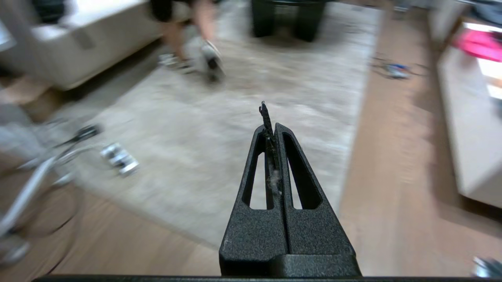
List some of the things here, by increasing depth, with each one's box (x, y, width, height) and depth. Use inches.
white power strip: [101, 143, 38, 33], 48.6 in
white sofa: [438, 23, 64, 185], 48.9 in
pink cloth: [457, 29, 45, 33], 52.4 in
grey rug: [76, 0, 306, 246], 55.7 in
white sofa: [0, 0, 160, 90], 56.6 in
black plastic bin: [251, 0, 75, 42], 80.0 in

